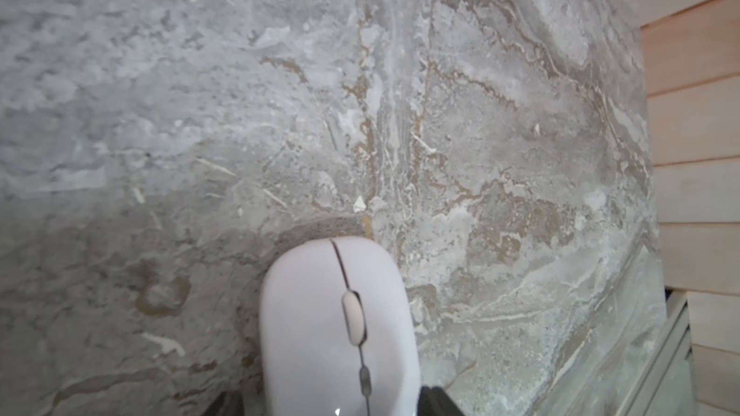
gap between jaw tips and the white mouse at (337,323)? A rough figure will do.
approximately 2cm
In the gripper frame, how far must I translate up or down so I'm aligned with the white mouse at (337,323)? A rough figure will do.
up by 2cm
